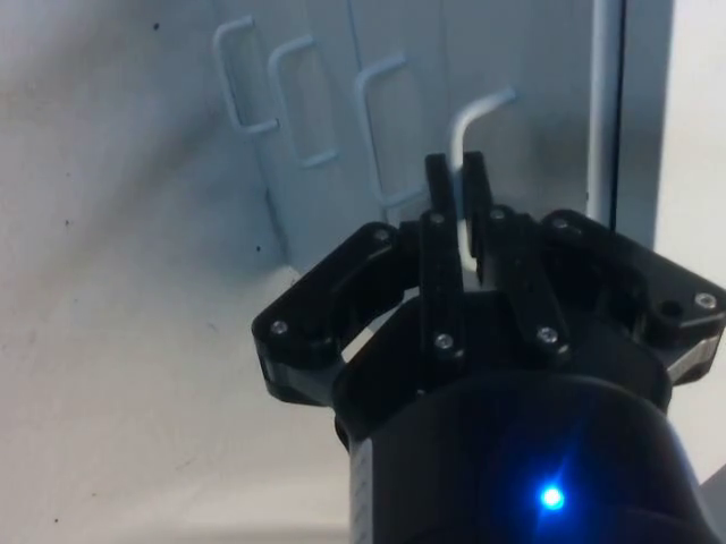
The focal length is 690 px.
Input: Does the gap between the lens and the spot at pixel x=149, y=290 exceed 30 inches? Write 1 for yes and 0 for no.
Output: 0
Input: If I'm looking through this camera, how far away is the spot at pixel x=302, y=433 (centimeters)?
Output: 66.3
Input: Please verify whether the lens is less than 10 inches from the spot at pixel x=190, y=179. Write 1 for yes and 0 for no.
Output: 0
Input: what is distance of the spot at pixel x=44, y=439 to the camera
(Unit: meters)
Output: 0.518
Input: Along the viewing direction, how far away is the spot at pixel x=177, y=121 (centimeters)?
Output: 47.4
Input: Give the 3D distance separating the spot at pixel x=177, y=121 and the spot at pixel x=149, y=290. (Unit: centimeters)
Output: 12.6
